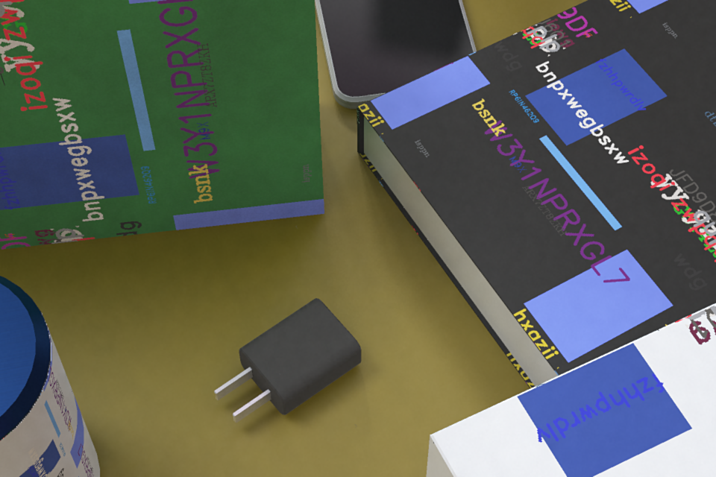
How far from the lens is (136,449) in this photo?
55.4 centimetres

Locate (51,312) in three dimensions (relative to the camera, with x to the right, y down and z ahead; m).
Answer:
(-0.130, 0.031, 0.589)

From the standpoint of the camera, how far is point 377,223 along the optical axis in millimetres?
613

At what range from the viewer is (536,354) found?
0.550m

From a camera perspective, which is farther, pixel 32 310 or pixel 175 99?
pixel 175 99

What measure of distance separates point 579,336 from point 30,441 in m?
0.213

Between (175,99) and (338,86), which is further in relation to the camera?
(338,86)

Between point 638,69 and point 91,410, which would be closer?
point 91,410

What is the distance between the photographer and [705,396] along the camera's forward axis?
0.483 metres

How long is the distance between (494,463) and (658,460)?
0.055m

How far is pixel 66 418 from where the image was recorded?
18.99 inches

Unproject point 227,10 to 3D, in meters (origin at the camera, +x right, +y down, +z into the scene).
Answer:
(-0.047, -0.082, 0.500)

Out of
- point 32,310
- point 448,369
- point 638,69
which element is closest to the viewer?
point 32,310

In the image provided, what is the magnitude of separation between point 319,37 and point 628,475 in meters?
0.292

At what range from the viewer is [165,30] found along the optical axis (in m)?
0.504

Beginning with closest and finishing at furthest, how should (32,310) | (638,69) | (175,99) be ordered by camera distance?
(32,310) → (175,99) → (638,69)

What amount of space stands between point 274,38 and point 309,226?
4.70 inches

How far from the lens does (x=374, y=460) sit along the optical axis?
550 millimetres

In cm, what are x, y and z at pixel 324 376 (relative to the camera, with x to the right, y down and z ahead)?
(-1.3, 5.5, 55.7)

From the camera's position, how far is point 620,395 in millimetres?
483

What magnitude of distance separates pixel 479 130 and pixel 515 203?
40mm

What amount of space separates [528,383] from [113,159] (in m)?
0.191

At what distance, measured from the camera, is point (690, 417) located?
478 mm
